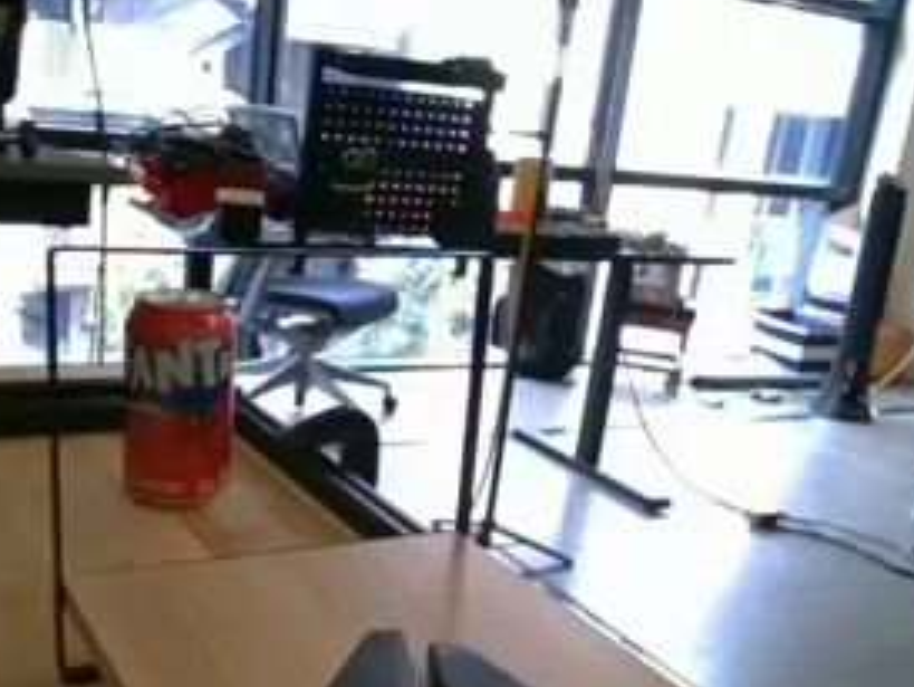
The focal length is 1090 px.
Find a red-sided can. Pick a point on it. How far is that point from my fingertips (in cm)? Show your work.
Where the fingertips would meet: at (445, 683), depth ~ 10.9 cm
Red-sided can: at (175, 457), depth ~ 63.8 cm
Ahead = object depth - fingertip depth = 63.8 - 10.9 = 52.9 cm
Right of the fingertips ~ -10.7 cm
Down from the fingertips ~ -4.2 cm
Distance = sqrt(ahead**2 + right**2 + down**2) = sqrt(52.9**2 + (-10.7)**2 + (-4.2)**2) = 54.1 cm
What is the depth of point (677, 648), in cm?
245.8
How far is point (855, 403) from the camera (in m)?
4.521
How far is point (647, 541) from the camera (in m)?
3.049
